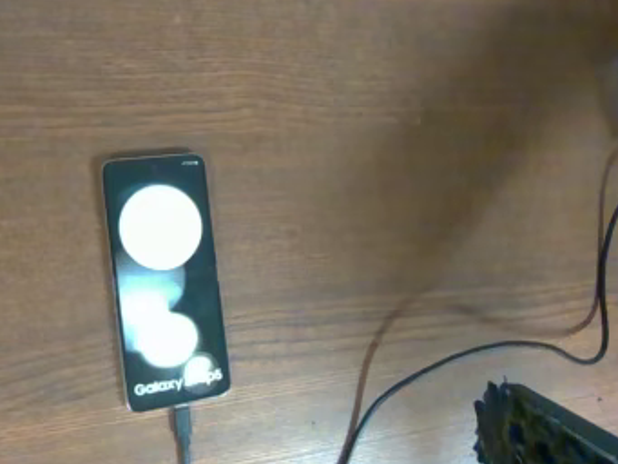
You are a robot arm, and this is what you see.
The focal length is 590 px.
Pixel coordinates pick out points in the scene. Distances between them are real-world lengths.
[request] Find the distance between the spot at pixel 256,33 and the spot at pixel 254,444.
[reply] approx 297 mm
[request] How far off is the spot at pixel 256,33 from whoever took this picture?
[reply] It's about 434 mm away.
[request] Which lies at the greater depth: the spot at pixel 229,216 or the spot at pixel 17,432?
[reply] The more distant is the spot at pixel 229,216.
